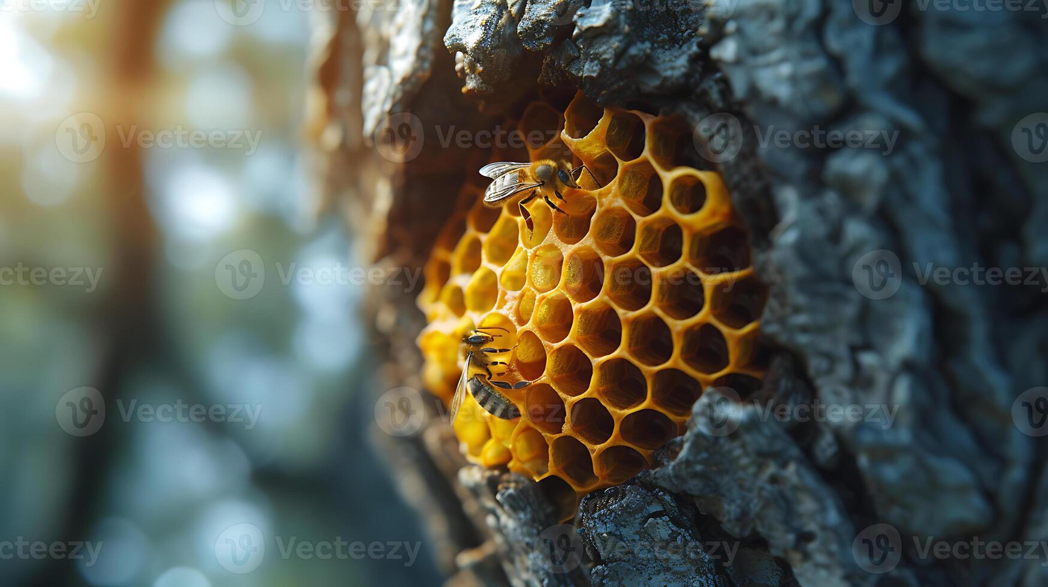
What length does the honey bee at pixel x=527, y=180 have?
13 mm
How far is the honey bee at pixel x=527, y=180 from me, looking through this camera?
82 mm
